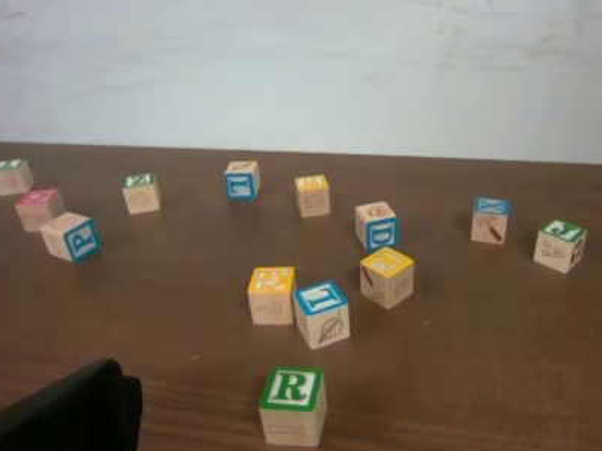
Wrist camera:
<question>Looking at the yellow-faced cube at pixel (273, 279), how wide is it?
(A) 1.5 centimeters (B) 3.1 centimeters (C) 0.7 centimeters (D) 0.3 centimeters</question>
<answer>B</answer>
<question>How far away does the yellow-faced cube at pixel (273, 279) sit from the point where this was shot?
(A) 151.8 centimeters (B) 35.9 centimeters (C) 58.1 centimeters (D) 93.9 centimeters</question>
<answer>B</answer>
